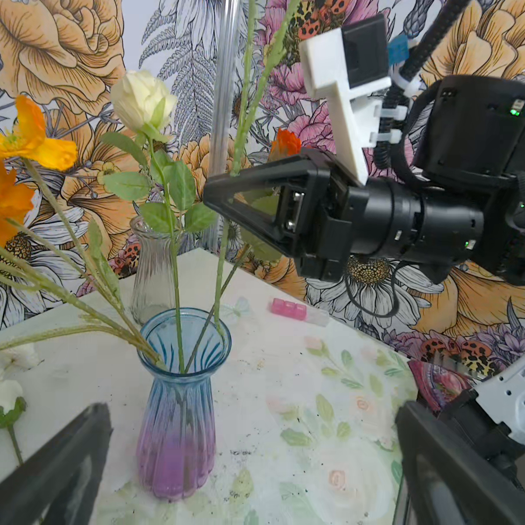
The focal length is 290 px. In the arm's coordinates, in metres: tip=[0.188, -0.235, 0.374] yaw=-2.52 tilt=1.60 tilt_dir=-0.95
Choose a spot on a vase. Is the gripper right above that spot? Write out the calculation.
Vase: at (176, 445)
Where the gripper would land: below the image
Error right in the image ≈ -0.049 m
Error up in the image ≈ 0.155 m
Image right, in the arm's axes = (cos(yaw), sin(yaw)) = (cos(-2.52), sin(-2.52)) = (-0.813, -0.582)
Image up, in the arm's axes = (-sin(yaw), cos(yaw)) = (0.582, -0.813)
Move = error right × image right + error up × image up = -0.049 × (-0.813, -0.582) + 0.155 × (0.582, -0.813) = (0.130, -0.097) m
New position = tip + move = (0.188, -0.235) + (0.130, -0.097) = (0.318, -0.332) m
Length of the move = √(0.130² + (-0.097)²) = 0.162 m
Lined up (within 0.02 m)? 0.162 ≥ 0.02, so no
